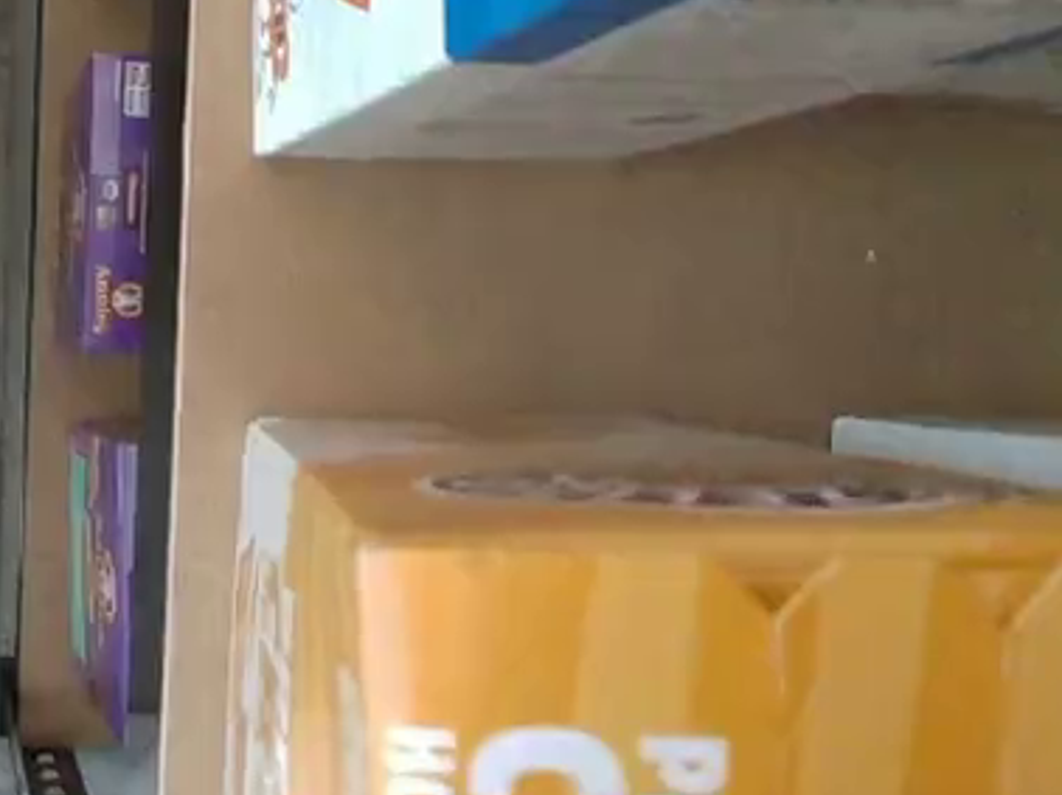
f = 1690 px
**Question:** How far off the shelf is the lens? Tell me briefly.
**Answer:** The camera is at 12.8 in.

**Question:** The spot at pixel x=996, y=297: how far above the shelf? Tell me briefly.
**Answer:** Its height is 0.0 in.

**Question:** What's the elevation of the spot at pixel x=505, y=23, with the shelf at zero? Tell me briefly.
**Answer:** It's 6.0 in up.

